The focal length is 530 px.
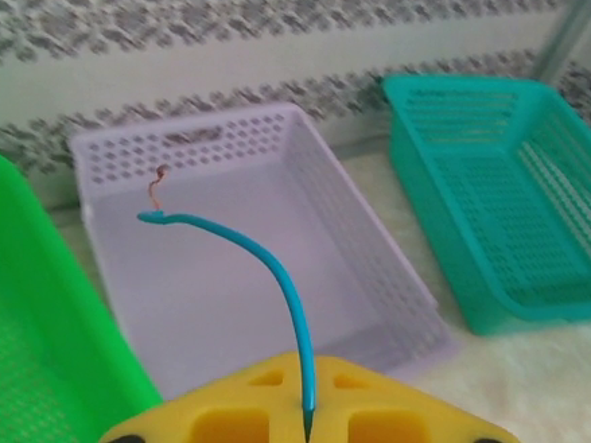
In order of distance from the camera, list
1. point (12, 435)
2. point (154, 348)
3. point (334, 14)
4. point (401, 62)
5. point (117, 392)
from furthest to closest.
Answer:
1. point (401, 62)
2. point (334, 14)
3. point (154, 348)
4. point (12, 435)
5. point (117, 392)

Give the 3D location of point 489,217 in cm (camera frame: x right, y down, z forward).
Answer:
(24.5, -0.5, 66.6)

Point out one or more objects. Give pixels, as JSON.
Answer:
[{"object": "thin blue cable", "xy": [275, 265]}]

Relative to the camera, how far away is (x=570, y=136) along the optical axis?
0.672 meters

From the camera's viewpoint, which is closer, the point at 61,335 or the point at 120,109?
the point at 61,335

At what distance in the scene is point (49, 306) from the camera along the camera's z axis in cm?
43.4

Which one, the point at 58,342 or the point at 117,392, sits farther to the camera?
the point at 58,342

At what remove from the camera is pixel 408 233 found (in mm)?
629

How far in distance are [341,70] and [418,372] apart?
367mm

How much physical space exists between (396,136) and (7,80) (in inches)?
16.49

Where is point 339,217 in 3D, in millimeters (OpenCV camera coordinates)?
(48, -5, 570)

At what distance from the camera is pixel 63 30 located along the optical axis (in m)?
0.438

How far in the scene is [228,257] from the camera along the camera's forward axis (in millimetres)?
554

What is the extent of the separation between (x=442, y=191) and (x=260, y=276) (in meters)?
0.203

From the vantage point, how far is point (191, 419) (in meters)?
0.072

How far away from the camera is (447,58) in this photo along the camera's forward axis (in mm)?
709

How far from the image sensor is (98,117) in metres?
0.520

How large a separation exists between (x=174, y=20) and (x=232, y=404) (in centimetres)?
46.6
